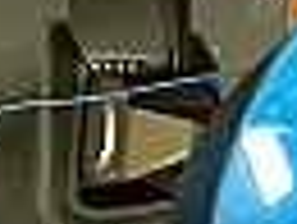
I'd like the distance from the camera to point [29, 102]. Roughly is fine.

18 inches

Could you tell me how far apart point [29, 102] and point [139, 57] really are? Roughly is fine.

7 inches

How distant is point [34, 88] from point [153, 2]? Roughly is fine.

9 inches

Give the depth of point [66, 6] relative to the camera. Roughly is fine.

19 inches

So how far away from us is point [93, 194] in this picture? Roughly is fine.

20 inches

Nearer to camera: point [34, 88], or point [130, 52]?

Point [34, 88]

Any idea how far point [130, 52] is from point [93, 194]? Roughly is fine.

8 inches

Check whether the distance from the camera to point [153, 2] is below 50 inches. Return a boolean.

True

